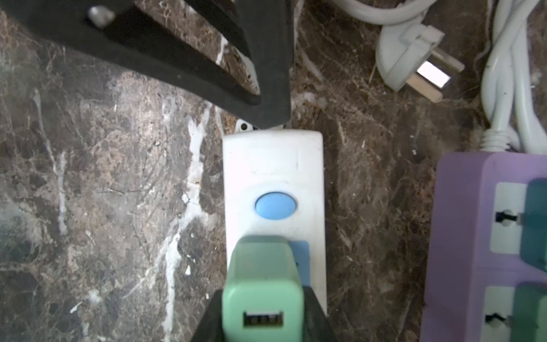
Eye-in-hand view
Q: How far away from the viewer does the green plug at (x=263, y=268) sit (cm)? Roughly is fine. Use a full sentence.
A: The distance from the camera to the green plug at (x=263, y=268) is 8 cm.
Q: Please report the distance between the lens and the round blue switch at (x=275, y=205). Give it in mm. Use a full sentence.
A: Looking through the camera, the round blue switch at (x=275, y=205) is about 115 mm away.
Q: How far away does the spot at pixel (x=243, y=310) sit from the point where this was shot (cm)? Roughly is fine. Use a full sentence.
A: The camera is separated from the spot at pixel (x=243, y=310) by 7 cm.
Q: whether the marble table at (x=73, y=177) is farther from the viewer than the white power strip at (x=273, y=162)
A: yes
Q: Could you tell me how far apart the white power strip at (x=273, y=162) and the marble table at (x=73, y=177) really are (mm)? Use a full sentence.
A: distance from the white power strip at (x=273, y=162) to the marble table at (x=73, y=177) is roughly 124 mm
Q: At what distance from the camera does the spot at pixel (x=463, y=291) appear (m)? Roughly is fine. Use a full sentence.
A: Relative to the camera, the spot at pixel (x=463, y=291) sits at a depth of 0.13 m.
